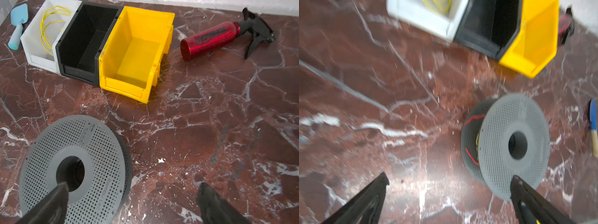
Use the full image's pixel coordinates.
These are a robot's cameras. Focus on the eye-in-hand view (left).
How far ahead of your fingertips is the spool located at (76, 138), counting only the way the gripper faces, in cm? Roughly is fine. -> That'd be 15 centimeters.
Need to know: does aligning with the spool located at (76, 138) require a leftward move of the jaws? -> yes
